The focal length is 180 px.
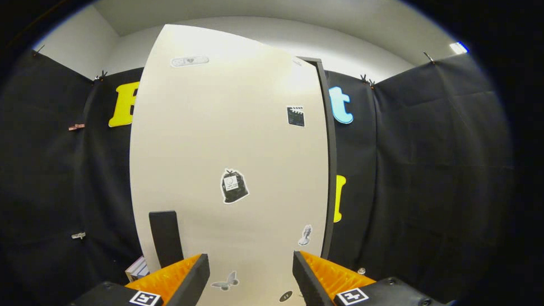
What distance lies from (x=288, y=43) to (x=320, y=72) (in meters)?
0.888

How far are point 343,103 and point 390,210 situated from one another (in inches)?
31.23

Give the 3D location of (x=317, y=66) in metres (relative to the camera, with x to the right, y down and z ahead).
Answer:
(0.120, -0.254, 0.413)

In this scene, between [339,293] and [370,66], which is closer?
[339,293]

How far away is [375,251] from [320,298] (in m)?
1.238

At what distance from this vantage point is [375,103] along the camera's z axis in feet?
3.633

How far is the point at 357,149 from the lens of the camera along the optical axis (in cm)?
103.8

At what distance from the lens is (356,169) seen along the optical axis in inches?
40.13

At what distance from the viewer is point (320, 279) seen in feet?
0.301

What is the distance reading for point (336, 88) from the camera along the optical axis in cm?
104.7

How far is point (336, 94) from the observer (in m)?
1.037

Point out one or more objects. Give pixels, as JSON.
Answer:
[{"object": "pale shoe cabinet door", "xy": [229, 182]}]

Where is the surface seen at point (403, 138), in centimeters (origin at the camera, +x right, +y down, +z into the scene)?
(78.2, -13.4, 88.5)

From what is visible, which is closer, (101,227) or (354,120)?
(101,227)

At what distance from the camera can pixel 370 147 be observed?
1060 mm

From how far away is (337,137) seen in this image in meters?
1.011

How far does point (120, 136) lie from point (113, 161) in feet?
0.490

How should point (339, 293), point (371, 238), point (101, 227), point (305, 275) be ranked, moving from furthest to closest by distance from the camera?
point (371, 238) → point (101, 227) → point (305, 275) → point (339, 293)
